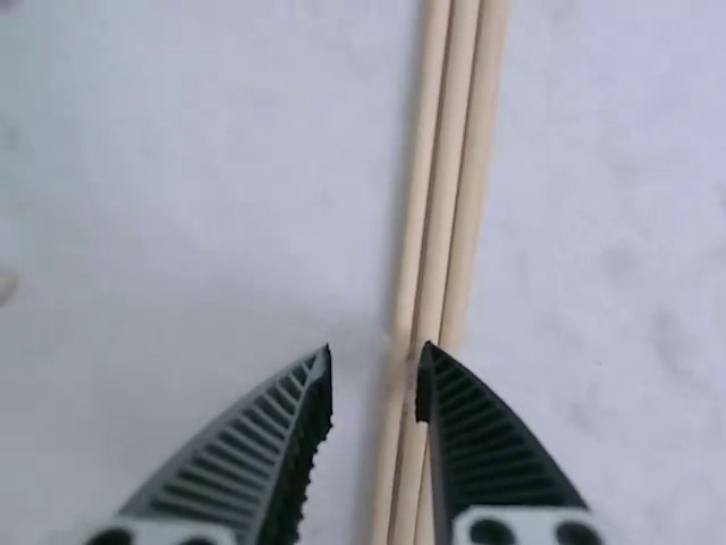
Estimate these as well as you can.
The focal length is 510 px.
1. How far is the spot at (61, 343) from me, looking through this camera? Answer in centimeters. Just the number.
15.0
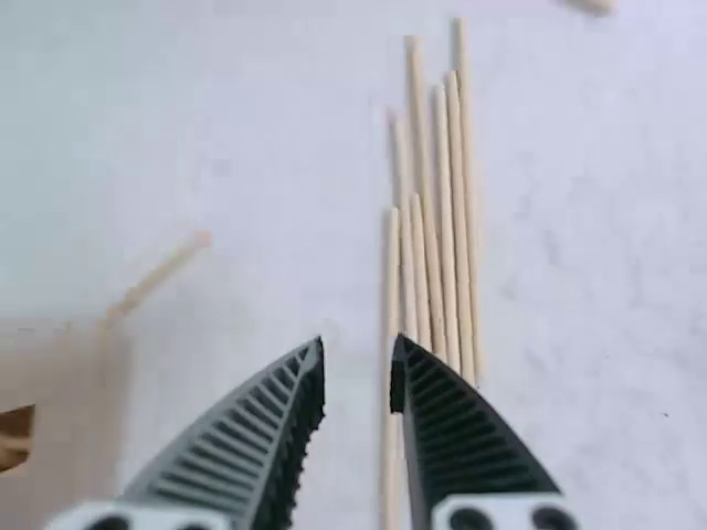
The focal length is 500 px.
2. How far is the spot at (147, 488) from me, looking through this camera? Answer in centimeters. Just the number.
8.5
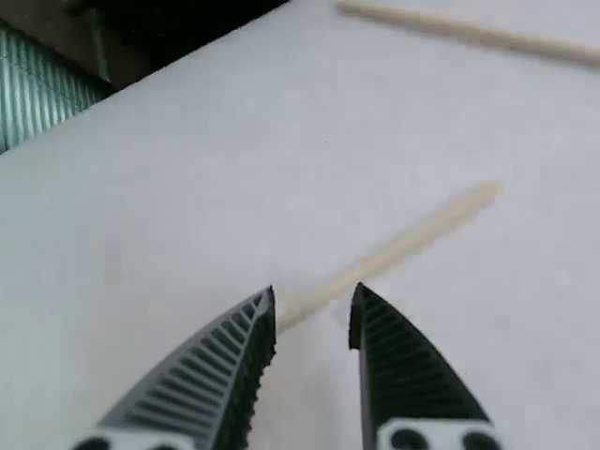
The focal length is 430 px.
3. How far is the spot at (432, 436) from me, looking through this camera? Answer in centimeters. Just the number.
7.8
